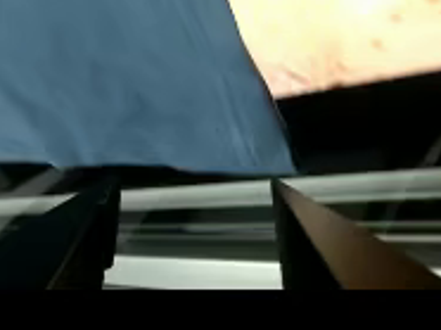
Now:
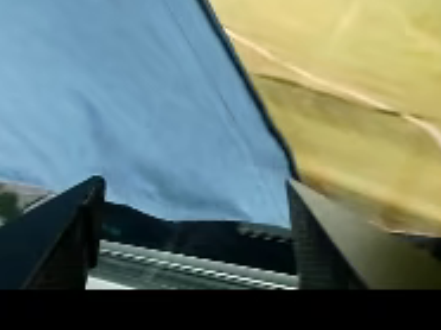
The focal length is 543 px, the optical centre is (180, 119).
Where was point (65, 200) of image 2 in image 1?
on the gripper
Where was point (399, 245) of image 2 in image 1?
on the gripper
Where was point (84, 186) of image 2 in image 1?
on the gripper
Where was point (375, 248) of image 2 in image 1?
on the gripper
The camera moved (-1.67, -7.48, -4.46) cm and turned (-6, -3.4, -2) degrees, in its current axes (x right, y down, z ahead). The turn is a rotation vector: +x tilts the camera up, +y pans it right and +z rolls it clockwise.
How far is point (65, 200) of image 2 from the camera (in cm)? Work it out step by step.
Same point in image 1: it moves with the camera, so can't triangulate
Depth ≈ 14.5 cm
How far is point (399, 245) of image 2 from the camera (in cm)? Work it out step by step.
Same point in image 1: it moves with the camera, so can't triangulate
Depth ≈ 11.4 cm
